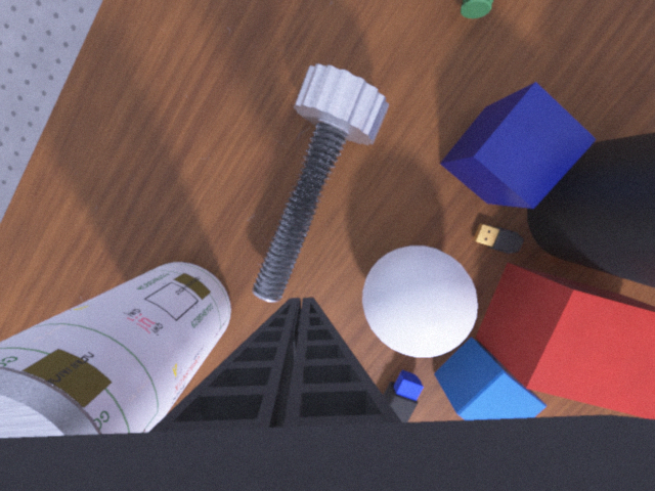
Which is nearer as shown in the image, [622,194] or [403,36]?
[622,194]

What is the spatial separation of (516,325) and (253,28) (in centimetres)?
24.3

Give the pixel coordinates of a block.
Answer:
[484, 386]

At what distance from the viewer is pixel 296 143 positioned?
0.590 feet

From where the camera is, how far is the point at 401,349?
15.1 centimetres

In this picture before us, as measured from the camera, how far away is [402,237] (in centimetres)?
19.3

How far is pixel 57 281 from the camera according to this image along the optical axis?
0.650ft

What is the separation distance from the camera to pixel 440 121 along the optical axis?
177 mm

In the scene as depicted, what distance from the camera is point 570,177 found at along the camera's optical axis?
160mm

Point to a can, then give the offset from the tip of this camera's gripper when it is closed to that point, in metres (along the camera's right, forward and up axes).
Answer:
[113, 356], offset (-0.066, -0.025, -0.011)

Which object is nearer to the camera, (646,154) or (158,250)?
(646,154)

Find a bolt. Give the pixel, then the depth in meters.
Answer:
(337,120), 0.139 meters

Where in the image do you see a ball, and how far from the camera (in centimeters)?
[420,301], 13.7 centimeters

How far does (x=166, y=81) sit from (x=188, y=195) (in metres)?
0.070

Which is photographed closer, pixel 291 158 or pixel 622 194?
pixel 622 194

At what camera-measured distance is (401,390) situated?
0.201 m

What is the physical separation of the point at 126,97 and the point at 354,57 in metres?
0.144

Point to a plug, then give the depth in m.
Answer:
(403, 395), 0.202 m

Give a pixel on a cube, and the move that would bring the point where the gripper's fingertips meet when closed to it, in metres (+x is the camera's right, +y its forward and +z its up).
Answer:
[518,148], offset (0.107, 0.013, 0.078)

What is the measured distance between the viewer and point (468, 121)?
0.178m

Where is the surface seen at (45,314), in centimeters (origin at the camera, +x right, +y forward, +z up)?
(-20.6, 20.3, -5.0)

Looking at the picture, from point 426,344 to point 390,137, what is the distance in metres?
0.126

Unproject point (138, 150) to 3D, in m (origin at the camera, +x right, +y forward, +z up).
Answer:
(-0.122, 0.180, 0.061)
